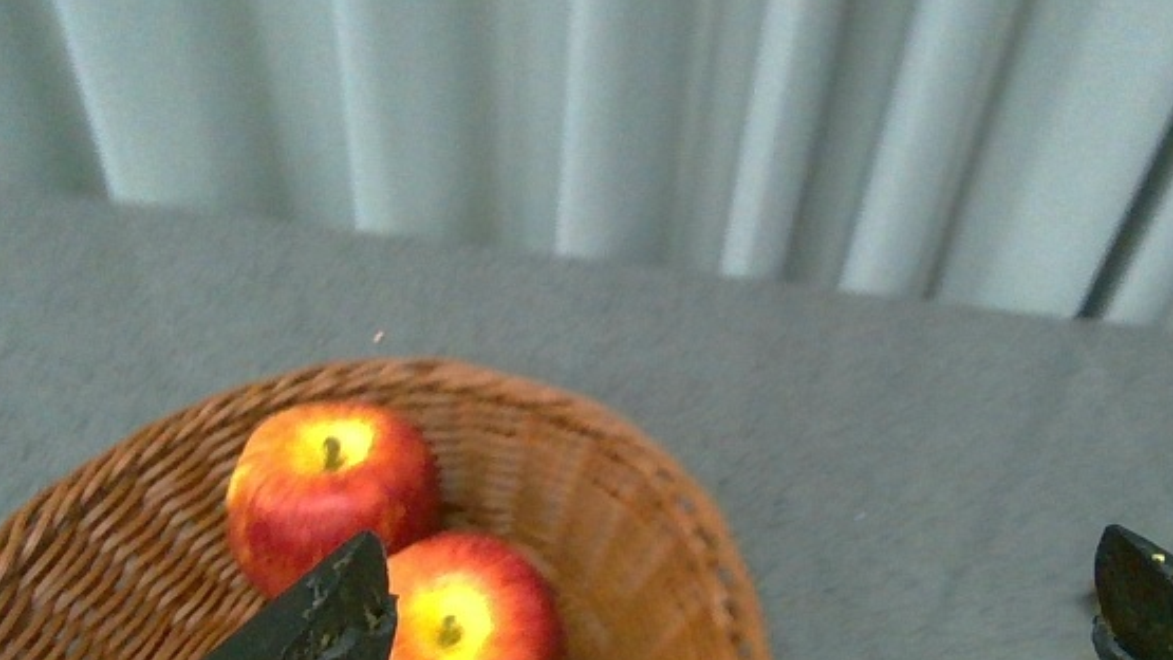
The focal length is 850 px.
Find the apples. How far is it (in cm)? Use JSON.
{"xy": [330, 477], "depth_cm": 26.9}
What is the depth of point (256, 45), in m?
0.53
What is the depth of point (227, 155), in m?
0.55
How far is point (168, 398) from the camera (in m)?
0.41
